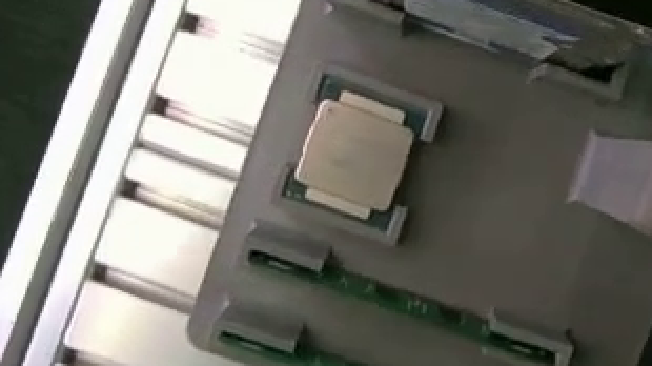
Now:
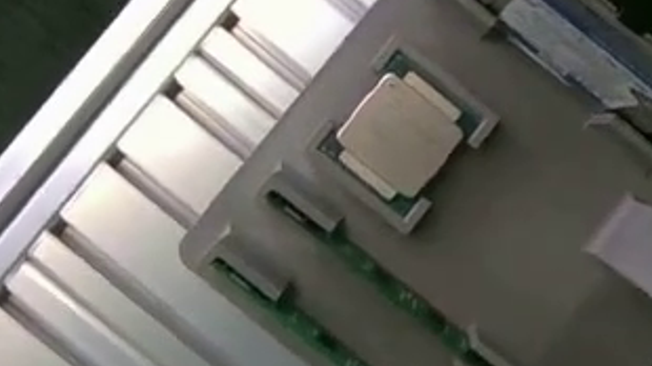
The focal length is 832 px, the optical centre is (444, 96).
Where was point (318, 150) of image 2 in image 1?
[284, 196]
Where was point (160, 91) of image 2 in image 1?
[117, 193]
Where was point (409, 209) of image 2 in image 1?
[388, 221]
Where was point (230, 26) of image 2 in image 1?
[161, 109]
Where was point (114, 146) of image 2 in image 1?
[92, 261]
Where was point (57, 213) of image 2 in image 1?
[61, 343]
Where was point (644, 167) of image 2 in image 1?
[594, 101]
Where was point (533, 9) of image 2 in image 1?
out of view
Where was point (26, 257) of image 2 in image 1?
out of view
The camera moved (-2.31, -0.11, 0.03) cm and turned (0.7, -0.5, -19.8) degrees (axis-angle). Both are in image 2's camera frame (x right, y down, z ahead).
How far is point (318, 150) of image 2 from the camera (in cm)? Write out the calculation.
Match in image 1: (284, 196)
Lens distortion: small
Corrected for the turn = (284, 196) rotated by (-0.7, 0.5, 19.8) degrees = (265, 147)
Shift in x = 265 - 318 = -53 px
Pixels from centre = 265 - 444 = -179 px
Depth = (focal length * move right - pixels from centre * move ahead) / shift = (832 * (-2.31) - (-179) * 0.03) / (-53) = (-1921.92 - (-5.37)) / (-53) = -1916.55 / (-53) = 36.2 cm
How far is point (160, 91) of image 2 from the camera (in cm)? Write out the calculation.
Match in image 1: (117, 193)
Lens distortion: small
Corrected for the turn = (117, 193) rotated by (-0.7, 0.5, 19.8) degrees = (110, 88)
Shift in x = 110 - 160 = -50 px
Pixels from centre = 110 - 444 = -334 px
Depth = (focal length * move right - pixels from centre * move ahead) / shift = (832 * (-2.31) - (-334) * 0.03) / (-50) = (-1921.92 - (-10.02)) / (-50) = -1911.9 / (-50) = 38.2 cm
